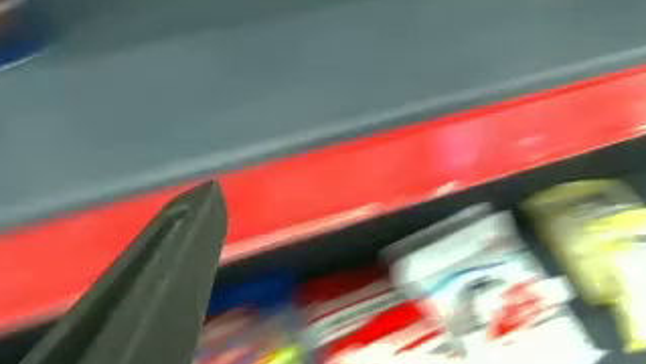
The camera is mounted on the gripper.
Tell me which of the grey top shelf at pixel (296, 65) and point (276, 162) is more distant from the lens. The grey top shelf at pixel (296, 65), I'd say.
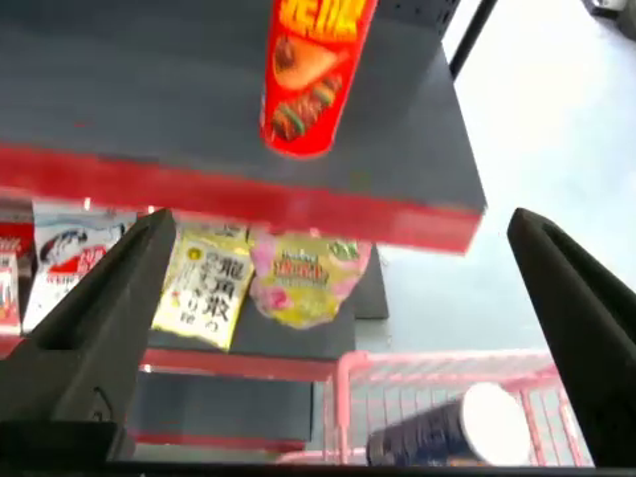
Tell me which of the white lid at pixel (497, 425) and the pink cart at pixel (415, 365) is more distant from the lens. The pink cart, I'd say.
